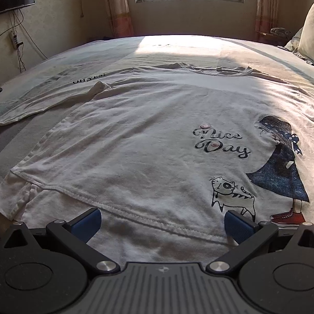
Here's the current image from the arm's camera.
Between the spot at pixel 279,59 and the bed @ 41,66, the greater distance from the camera belongs to the bed @ 41,66.
From the look of it, the spot at pixel 129,226 is 15.5 centimeters from the camera.
Along the camera's viewing axis, the spot at pixel 167,203 is 16.9 centimeters out.
